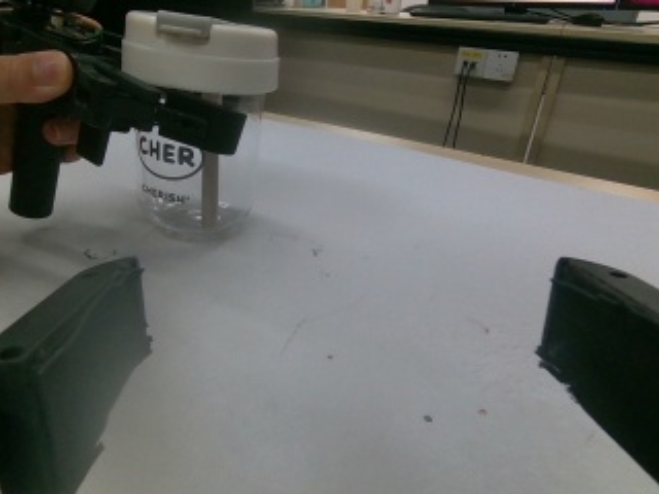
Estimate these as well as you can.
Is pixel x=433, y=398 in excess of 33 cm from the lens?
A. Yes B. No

B.

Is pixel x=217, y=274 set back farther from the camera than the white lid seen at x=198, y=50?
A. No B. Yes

B.

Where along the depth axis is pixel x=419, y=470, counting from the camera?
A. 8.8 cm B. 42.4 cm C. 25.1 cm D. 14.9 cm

D.

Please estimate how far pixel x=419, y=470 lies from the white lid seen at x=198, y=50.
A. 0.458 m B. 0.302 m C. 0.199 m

C.

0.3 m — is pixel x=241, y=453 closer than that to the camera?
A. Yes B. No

A.

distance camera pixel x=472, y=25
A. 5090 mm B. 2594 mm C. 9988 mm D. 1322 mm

D.

